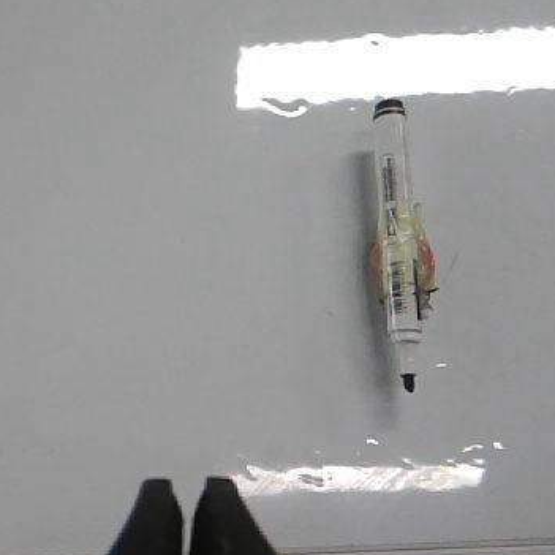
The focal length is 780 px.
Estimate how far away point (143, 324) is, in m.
0.36
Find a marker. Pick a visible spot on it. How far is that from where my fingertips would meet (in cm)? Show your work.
Where the fingertips would meet: pixel (184, 534), depth: about 11.6 cm
Marker: pixel (402, 261), depth: about 34.3 cm
Ahead = object depth - fingertip depth = 34.3 - 11.6 = 22.7 cm
Right of the fingertips: about 9.5 cm
Down from the fingertips: about -5.6 cm
Distance = sqrt(ahead^2 + right^2 + down^2) = sqrt(22.7^2 + 9.5^2 + (-5.6)^2) = 25.2 cm
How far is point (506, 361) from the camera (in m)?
0.36
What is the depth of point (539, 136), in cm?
38.9
